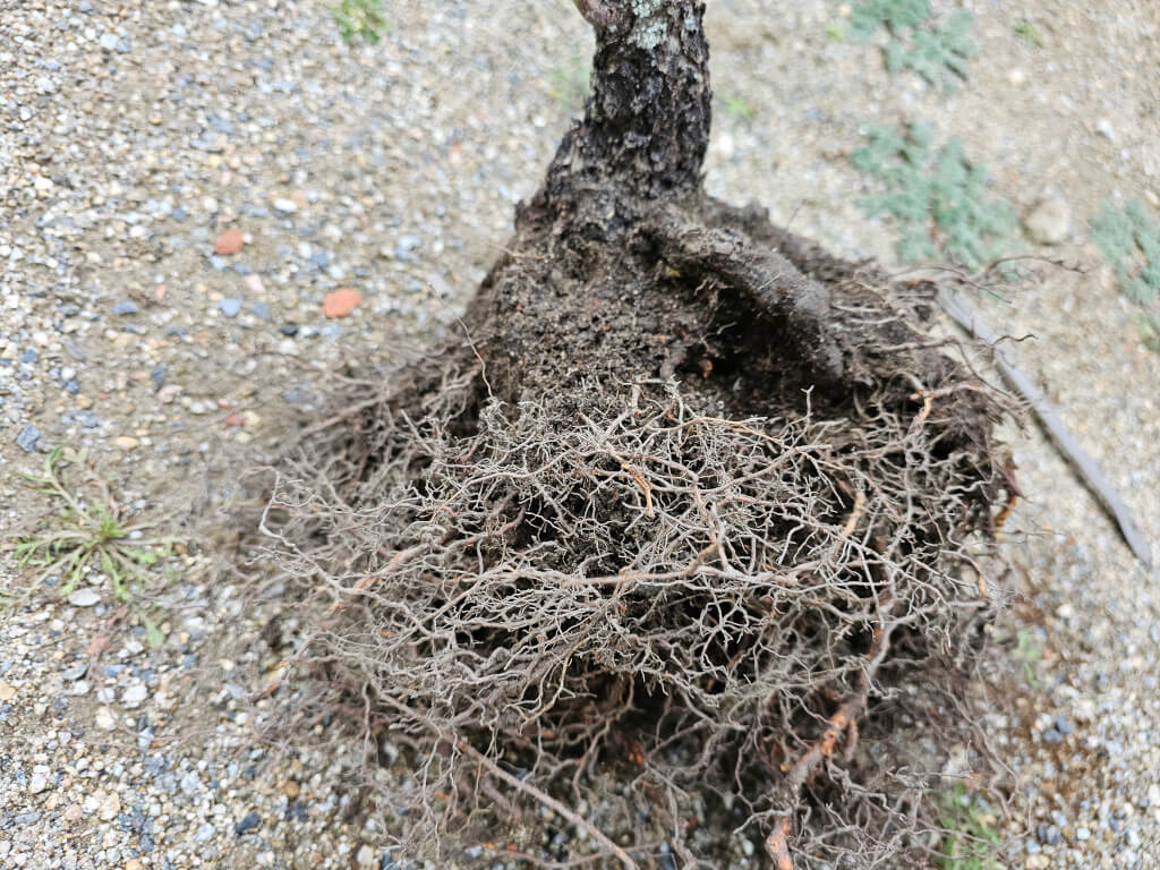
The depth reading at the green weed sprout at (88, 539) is 43 centimeters.
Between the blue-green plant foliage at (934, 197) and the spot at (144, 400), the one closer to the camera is the spot at (144, 400).
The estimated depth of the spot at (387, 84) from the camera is 56 centimeters.
